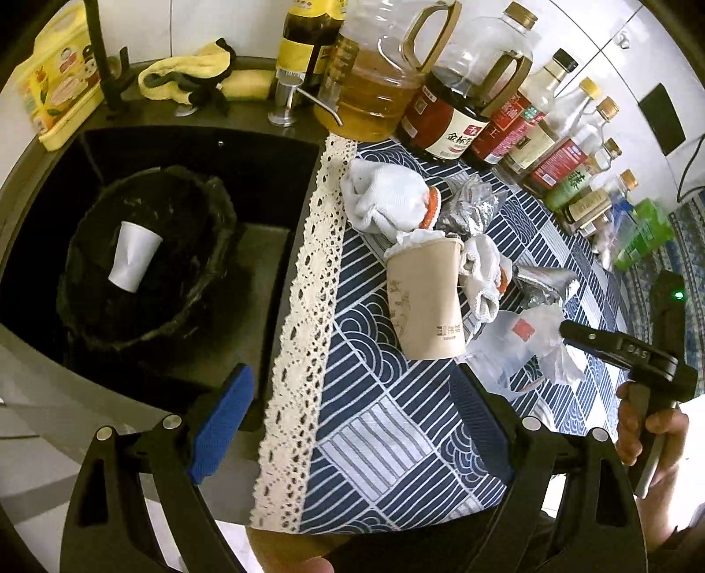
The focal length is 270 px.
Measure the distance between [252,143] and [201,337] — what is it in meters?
0.27

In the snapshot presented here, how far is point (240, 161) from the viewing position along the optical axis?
304 millimetres

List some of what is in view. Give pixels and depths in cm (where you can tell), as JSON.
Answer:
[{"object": "black-bagged bin", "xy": [146, 256], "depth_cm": 30.1}, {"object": "dark sink", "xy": [265, 163], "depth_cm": 30.9}, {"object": "yellow cloth", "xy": [196, 71]}, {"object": "blue patterned cloth", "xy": [375, 450], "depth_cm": 19.4}, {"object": "clear plastic bag", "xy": [520, 335]}, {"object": "brown paper cup", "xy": [423, 300], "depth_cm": 19.6}]

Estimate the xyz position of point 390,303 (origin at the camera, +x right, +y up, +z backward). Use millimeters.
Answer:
(30, -7, -228)

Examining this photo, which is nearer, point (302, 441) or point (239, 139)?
point (302, 441)

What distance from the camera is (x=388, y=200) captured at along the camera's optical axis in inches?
8.72

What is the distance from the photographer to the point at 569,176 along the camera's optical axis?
1.118ft

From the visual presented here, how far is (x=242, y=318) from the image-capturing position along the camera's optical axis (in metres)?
0.37

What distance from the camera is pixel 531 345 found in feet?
0.66

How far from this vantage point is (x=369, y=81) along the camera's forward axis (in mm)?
220

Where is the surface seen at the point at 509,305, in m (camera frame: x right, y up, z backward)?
(0.188, -0.013, -0.291)

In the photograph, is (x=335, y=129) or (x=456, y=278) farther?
(x=335, y=129)

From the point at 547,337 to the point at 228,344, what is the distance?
1.276ft

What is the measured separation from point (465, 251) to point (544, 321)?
10.3 cm

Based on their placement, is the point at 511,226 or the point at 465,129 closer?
the point at 465,129

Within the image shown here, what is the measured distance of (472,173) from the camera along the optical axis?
359 mm

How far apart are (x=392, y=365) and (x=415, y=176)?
173mm

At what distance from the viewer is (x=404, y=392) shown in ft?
0.72
